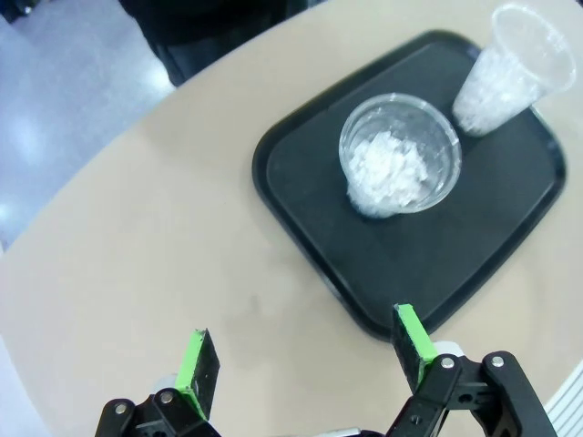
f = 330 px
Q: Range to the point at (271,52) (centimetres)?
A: about 36.3 cm
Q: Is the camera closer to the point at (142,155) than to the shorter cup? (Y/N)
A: N
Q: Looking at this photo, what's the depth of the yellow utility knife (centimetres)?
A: I can't answer that: there isn't a yellow utility knife in the photo.
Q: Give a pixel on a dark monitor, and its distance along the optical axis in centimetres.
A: There isn't a dark monitor in this view.
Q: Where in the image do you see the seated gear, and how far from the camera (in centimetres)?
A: I can't spot any seated gear.
